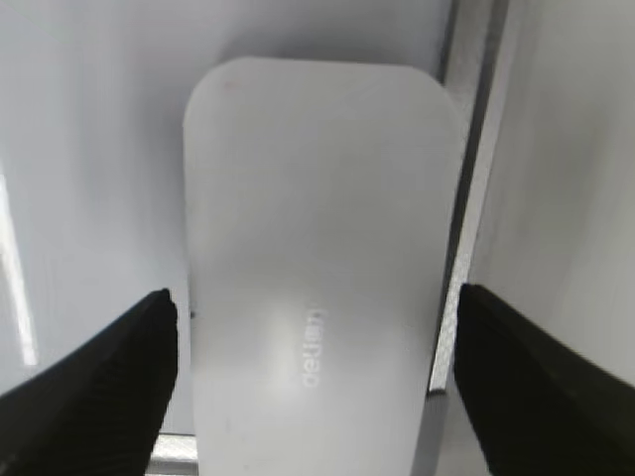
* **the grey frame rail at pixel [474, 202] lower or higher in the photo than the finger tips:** Higher.
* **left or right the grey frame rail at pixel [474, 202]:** Right.
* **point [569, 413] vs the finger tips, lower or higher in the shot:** Lower.
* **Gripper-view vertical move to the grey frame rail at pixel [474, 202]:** Up.
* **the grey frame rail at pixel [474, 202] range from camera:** 16cm.
